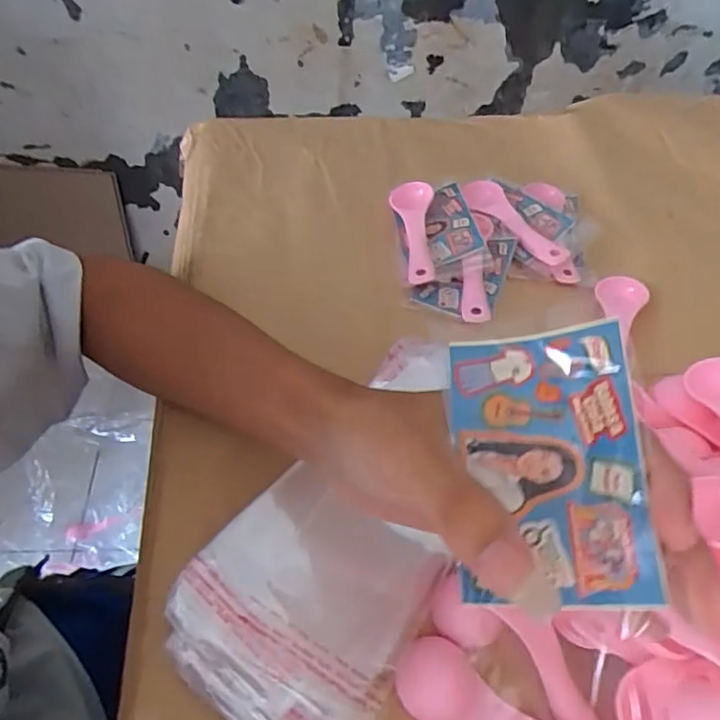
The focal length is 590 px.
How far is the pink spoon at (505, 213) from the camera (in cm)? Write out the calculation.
Edge pixels: (470, 182), (557, 266)
True span across the view ≈ 9.8 cm
Apparent span = √((557 − 470)² + (266 − 182)²) = 121 px
Depth = focal length × true span ÷ apparent span = 590 × 9.8 ÷ 121 = 47.8 cm
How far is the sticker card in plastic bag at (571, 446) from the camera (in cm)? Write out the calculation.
Edge pixels: (529, 336), (575, 606)
True span across the view ≈ 9.1 cm
Apparent span = √((575 − 529)² + (606 − 336)²) = 274 px
Depth = focal length × true span ÷ apparent span = 590 × 9.1 ÷ 274 = 19.6 cm
